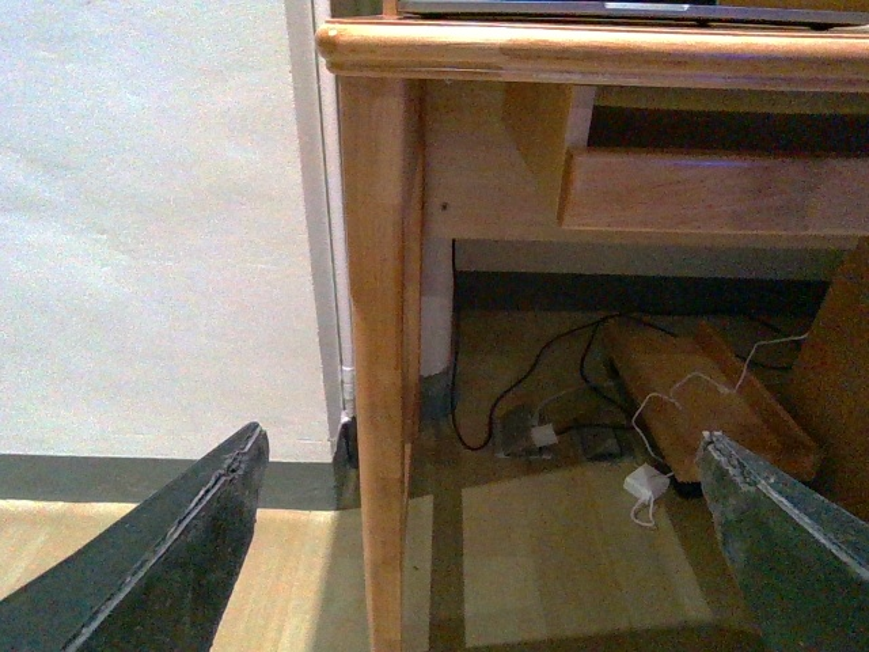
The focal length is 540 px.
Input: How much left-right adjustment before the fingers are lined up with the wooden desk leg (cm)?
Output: left 3.9
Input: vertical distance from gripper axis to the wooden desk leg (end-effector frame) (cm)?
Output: up 1.7
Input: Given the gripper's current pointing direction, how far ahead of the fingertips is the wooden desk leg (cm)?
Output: 25.7
